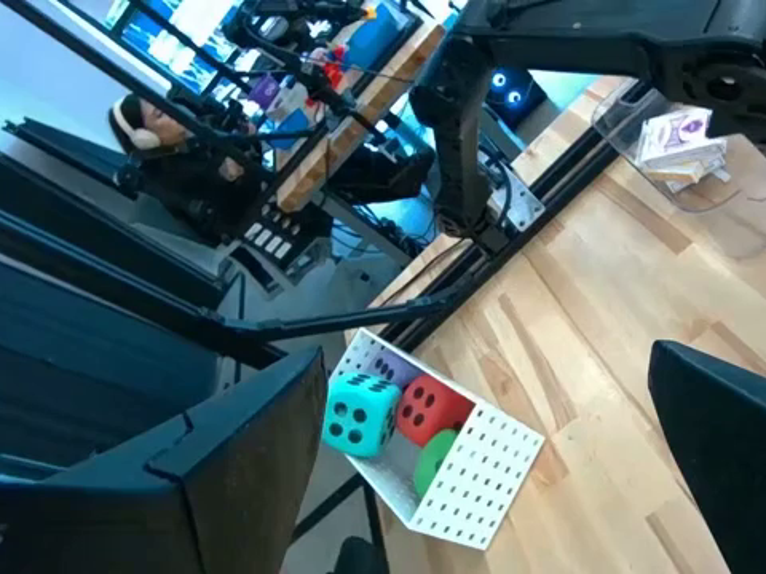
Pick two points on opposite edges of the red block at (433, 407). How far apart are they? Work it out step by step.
True span ≈ 7.3 cm
Edge pixels: (413, 440), (446, 387)
Span in the image = √((446 - 413)² + (440 - 387)²) = 62 px
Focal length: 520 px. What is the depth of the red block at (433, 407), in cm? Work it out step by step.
Depth = focal length × true span / span in the image = 520 × 7.3 / 62 = 61.2 cm
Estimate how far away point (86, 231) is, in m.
3.408
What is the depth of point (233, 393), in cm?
8.1
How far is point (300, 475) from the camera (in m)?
0.092
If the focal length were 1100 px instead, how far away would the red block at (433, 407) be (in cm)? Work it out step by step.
Depth = focal length × true span / span in the image = 1100 × 7.3 / 62 = 129.5 cm
